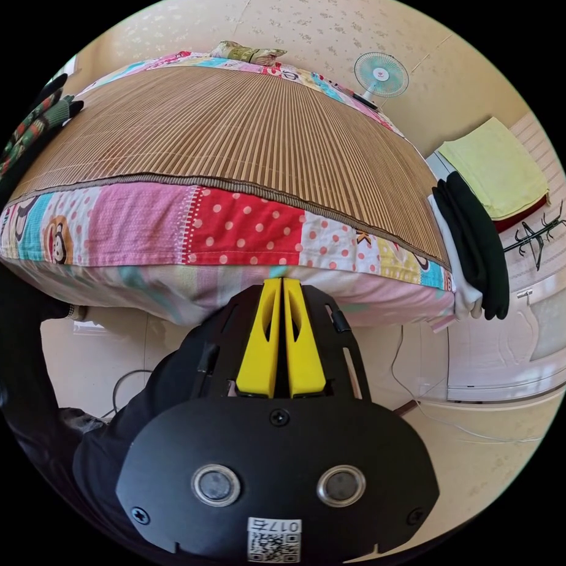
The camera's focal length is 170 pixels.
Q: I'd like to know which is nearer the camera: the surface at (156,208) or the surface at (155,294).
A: the surface at (156,208)
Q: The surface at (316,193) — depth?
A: 22.5cm
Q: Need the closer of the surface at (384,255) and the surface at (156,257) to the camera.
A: the surface at (156,257)
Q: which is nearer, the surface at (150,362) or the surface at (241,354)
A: the surface at (241,354)
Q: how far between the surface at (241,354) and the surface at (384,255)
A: 25.6cm
